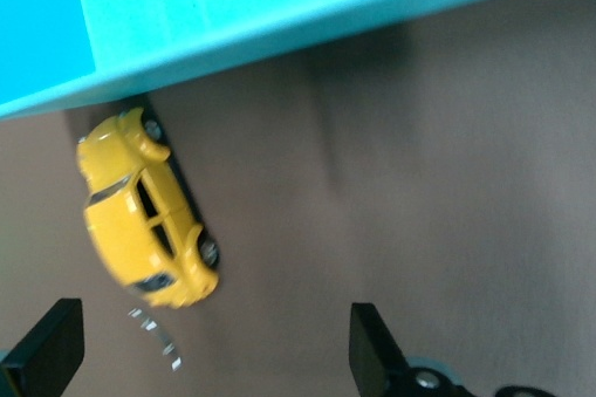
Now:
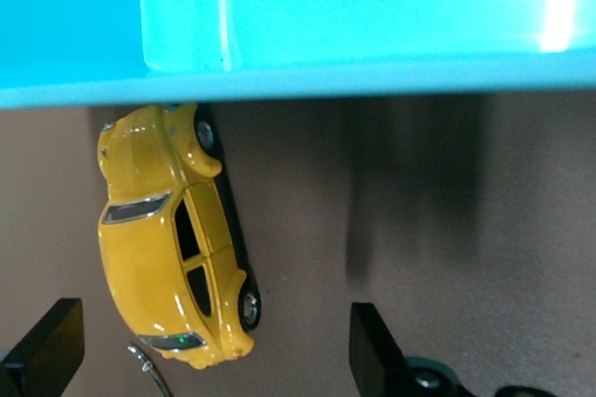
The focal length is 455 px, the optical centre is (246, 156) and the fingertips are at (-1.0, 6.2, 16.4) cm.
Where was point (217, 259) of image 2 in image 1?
[174, 217]
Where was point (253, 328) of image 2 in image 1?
[215, 266]
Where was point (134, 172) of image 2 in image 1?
[104, 166]
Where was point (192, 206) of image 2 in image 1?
[149, 180]
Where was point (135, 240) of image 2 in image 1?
[110, 212]
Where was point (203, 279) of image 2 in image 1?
[165, 231]
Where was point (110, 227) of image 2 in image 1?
[92, 208]
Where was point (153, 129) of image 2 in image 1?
[114, 133]
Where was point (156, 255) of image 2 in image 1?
[127, 220]
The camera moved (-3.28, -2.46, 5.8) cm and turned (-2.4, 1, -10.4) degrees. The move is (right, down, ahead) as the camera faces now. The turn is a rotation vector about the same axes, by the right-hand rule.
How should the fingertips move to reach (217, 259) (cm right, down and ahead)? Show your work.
In image 1: (174, 217)
Lens distortion: small
Without the rotation = (174, 217) rotated by (2.4, -1, 10.4) degrees = (158, 183)
Shift in y = 183 − 259 = -76 px
Pixels from centre = 183 − 156 = 27 px
Depth = (focal length × move down − pixels from centre × move ahead) ÷ shift = (455 × (-2.46) − 27 × 5.8) ÷ (-76) = (-1119.3 − 156.6) ÷ (-76) = -1275.9 ÷ (-76) = 16.8 cm
Right of the camera = (x − centre x) × depth ÷ focal length = (217 − 246) × 16.8 ÷ 455 = -1.1 cm
Down from the camera = (y − centre y) × depth ÷ focal length = (259 − 156) × 16.8 ÷ 455 = 3.8 cm
From the fingertips = (right, down, depth) − fingertips = (-1.1, 3.8, 16.8) − (-1.0, 6.2, 16.4) = (-0.1, -2.4, 0.4) cm
Is that point where the fingertips would close? no
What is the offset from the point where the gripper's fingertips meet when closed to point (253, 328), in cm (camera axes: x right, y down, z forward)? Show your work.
In image 1: (215, 266)
Lens distortion: small
Without the rotation = (215, 266) rotated by (2.4, -1, 10.4) degrees = (190, 238)
Shift in y = 238 − 328 = -90 px
Pixels from centre = 238 − 156 = 82 px
Depth = (focal length × move down − pixels from centre × move ahead) ÷ shift = (455 × (-2.46) − 82 × 5.8) ÷ (-90) = (-1119.3 − 475.6) ÷ (-90) = -1594.9 ÷ (-90) = 17.7 cm
Right of the camera = (x − centre x) × depth ÷ focal length = (253 − 246) × 17.7 ÷ 455 = 0.3 cm
Down from the camera = (y − centre y) × depth ÷ focal length = (328 − 156) × 17.7 ÷ 455 = 6.7 cm
From the fingertips = (right, down, depth) − fingertips = (0.3, 6.7, 17.7) − (-1.0, 6.2, 16.4) = (1.3, 0.5, 1.3) cm
Is that point where the fingertips would close? maybe
